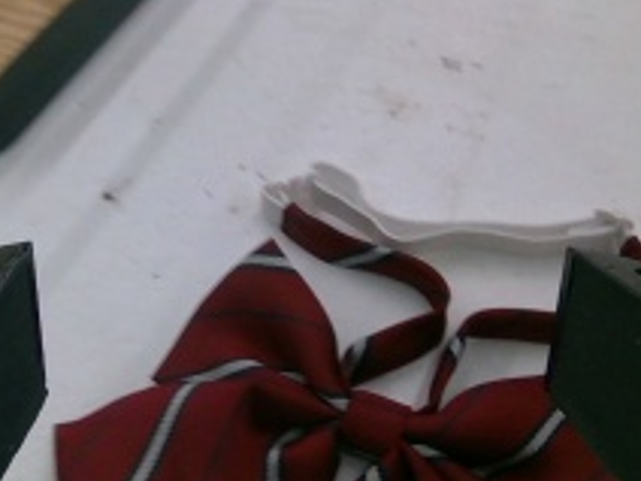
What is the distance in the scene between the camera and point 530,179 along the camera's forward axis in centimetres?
23.8

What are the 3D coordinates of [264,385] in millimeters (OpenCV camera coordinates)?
(-16, 40, 180)

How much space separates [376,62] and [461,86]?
3.7 cm

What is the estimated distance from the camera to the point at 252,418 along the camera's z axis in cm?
17.9

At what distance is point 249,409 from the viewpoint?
17.8 cm

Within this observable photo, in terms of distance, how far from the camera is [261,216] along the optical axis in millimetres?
235

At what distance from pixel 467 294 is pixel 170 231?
10.3 centimetres

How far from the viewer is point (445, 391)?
19.1 centimetres

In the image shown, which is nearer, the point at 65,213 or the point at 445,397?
the point at 445,397

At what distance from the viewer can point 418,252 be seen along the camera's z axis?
221mm

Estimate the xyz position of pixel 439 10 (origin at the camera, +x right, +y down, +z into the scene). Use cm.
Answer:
(5.1, -10.0, 29.6)

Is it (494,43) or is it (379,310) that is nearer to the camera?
(379,310)

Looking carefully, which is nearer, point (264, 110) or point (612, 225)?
point (612, 225)

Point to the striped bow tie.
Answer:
(346, 467)

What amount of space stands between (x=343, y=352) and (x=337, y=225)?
4.7cm

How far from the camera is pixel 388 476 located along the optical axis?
0.166m

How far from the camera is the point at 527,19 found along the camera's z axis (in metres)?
0.289

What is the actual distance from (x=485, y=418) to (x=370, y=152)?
4.47 inches
